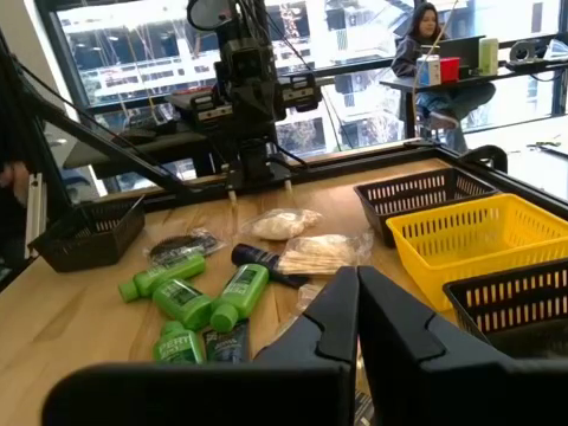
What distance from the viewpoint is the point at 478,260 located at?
30.3 cm

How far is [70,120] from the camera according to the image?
2.239ft

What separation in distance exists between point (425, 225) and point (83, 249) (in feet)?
1.48

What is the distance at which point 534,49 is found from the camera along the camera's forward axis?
2451 mm

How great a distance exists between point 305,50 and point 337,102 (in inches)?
21.75

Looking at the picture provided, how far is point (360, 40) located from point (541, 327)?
360.3cm

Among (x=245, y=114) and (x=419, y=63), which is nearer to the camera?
(x=245, y=114)

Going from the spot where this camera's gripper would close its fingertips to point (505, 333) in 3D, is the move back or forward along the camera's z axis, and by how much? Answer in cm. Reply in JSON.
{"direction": "forward", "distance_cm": 18.4}

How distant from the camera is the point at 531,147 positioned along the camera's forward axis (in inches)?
123.29

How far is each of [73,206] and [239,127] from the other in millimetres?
372

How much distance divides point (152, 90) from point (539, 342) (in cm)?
374.1

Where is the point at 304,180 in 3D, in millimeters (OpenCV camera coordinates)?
(43, -64, 758)

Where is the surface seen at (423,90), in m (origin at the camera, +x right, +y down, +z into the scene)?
(0.842, -0.741, 2.233)

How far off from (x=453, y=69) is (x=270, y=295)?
2.25 metres

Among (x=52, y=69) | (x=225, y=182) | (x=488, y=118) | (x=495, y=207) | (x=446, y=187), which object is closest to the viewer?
(x=495, y=207)

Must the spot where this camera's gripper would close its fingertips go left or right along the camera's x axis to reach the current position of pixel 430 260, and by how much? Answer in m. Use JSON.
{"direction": "right", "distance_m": 0.140}

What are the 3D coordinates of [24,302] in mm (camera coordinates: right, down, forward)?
(-320, 111, 508)

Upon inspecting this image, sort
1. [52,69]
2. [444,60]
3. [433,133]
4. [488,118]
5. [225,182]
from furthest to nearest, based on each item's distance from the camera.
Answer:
[488,118] > [52,69] > [433,133] > [444,60] > [225,182]

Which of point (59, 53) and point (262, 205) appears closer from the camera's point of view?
point (262, 205)

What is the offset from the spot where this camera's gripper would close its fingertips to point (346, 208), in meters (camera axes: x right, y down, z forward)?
(0.077, -0.025, 0.489)

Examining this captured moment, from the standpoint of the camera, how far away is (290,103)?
58.0 cm

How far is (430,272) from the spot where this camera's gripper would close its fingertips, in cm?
23.2

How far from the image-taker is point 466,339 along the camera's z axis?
61mm

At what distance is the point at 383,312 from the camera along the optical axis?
0.242 feet

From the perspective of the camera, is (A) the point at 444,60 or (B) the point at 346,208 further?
(A) the point at 444,60

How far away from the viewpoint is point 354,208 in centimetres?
59.1

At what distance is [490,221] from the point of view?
16.24 inches
